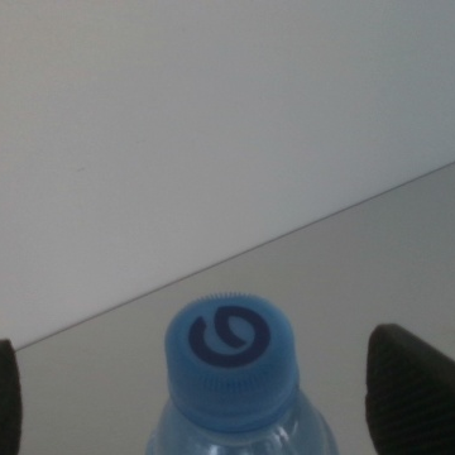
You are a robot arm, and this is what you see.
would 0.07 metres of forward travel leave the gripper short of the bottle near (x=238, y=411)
yes
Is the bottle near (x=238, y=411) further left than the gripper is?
no
